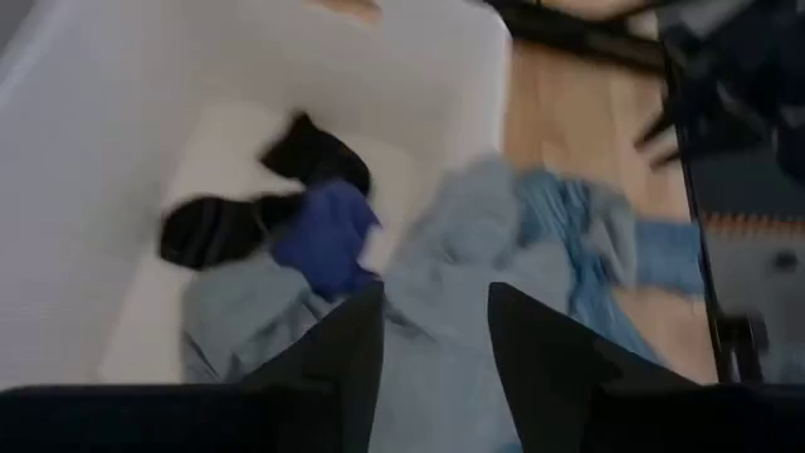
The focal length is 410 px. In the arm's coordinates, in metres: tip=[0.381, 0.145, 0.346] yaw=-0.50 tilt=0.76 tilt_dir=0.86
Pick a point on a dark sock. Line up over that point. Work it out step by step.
Dark sock: pixel (311, 157)
Where the gripper would land: (354, 370)
Error right in the picture ≈ -0.063 m
Error up in the picture ≈ 0.234 m
Picture right, in the arm's axes = (cos(yaw), sin(yaw)) = (cos(-0.50), sin(-0.50)) = (0.878, -0.479)
Picture up, in the arm's axes = (-sin(yaw), cos(yaw)) = (0.479, 0.878)
Move = error right * picture right + error up * picture up = -0.063 * (0.878, -0.479) + 0.234 * (0.479, 0.878) = (0.057, 0.236) m
New position = tip + move = (0.381, 0.145) + (0.057, 0.236) = (0.438, 0.381) m
Distance to move = sqrt(0.057^2 + 0.236^2) = 0.243 m
Lined up before moving (within 0.02 m)? 0.243 >= 0.02, so no
